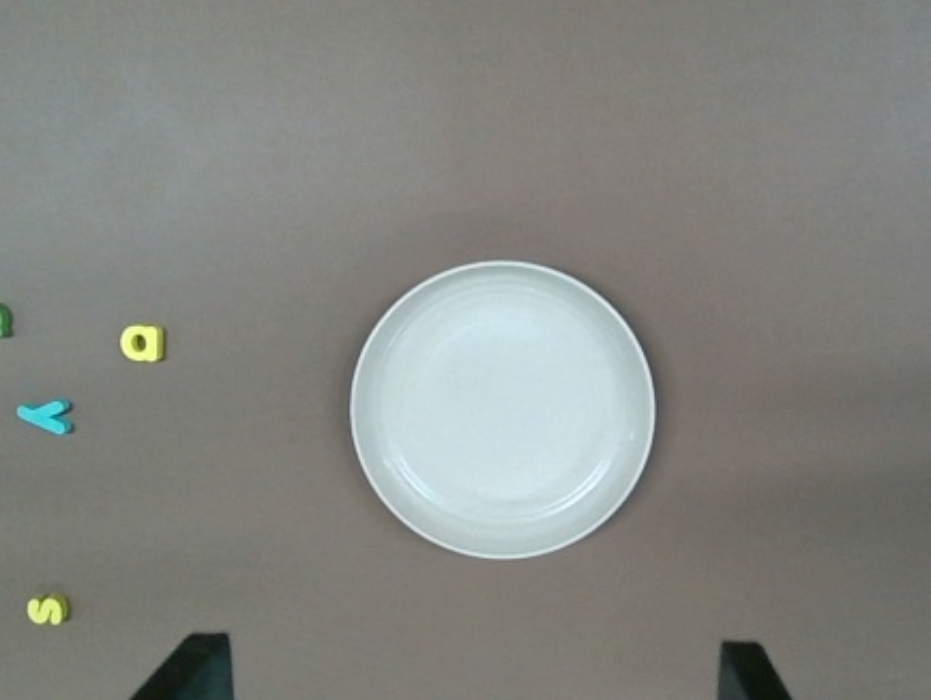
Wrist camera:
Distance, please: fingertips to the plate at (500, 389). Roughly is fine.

The distance separating the plate at (500, 389) from the fingertips is 0.40 meters.

